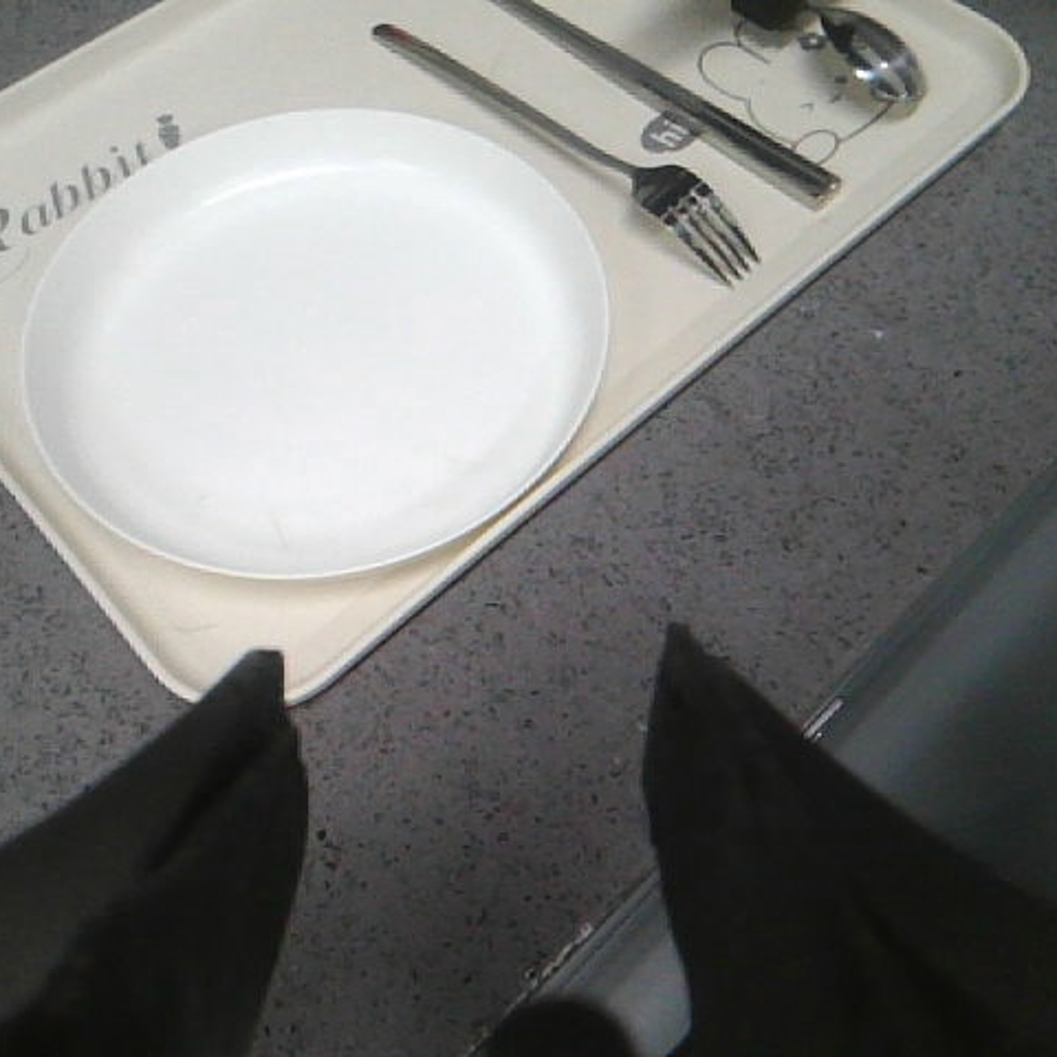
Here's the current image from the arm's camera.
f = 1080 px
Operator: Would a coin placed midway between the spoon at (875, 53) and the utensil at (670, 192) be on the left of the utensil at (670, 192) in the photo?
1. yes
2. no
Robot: 2
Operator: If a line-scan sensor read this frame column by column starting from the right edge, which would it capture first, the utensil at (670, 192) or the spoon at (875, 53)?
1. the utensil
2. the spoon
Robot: 2
